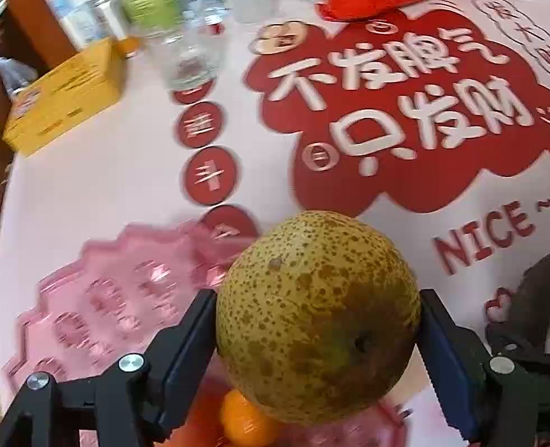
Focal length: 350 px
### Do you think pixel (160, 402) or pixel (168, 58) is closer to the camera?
pixel (160, 402)

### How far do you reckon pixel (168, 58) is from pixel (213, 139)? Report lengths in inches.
4.5

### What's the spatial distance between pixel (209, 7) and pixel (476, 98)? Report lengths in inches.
14.4

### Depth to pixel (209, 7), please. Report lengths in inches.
16.0

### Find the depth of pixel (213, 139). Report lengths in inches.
12.8

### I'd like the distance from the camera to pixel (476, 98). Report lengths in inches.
11.4

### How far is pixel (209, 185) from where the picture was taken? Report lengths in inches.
11.9

